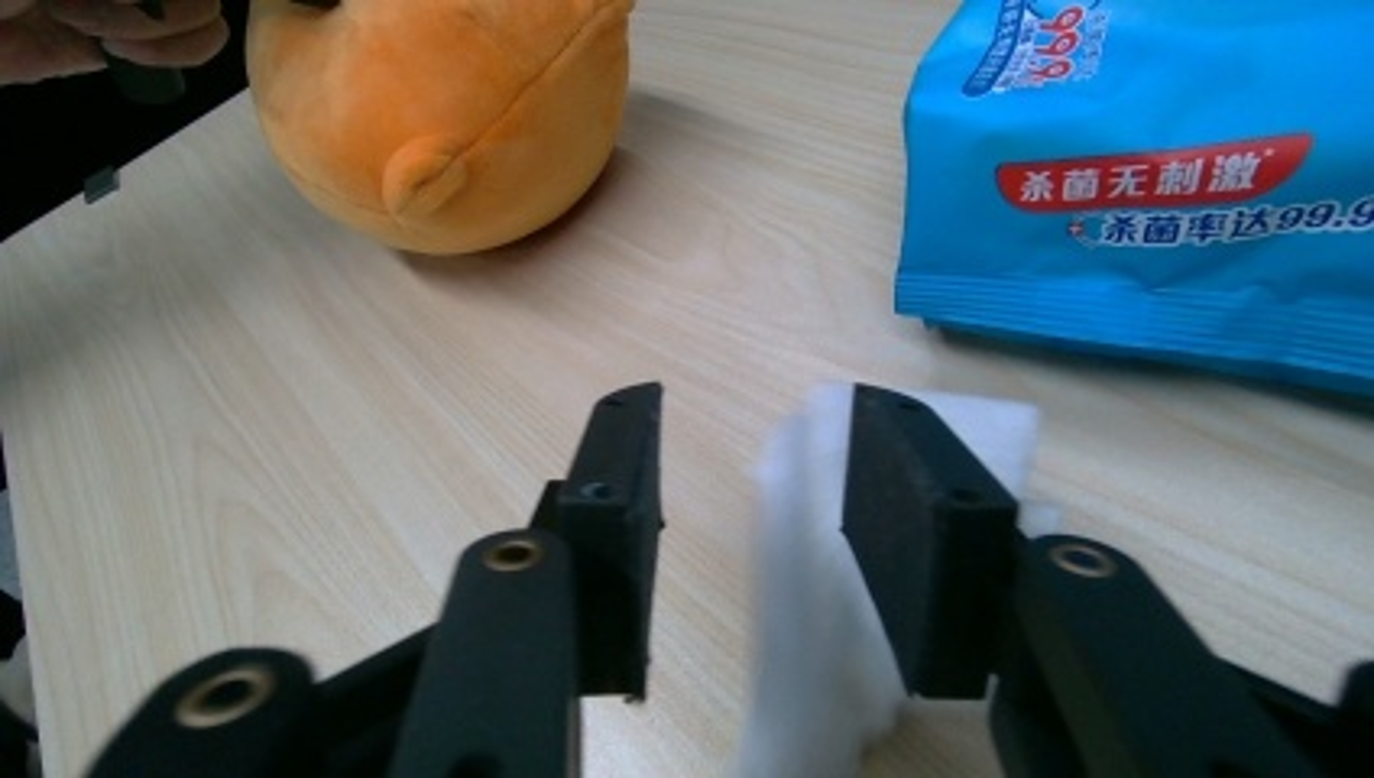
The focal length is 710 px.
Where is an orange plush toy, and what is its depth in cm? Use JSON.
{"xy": [442, 105], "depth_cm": 21.8}
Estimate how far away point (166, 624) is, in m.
0.207
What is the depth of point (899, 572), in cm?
8.1
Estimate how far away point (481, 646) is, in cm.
5.8
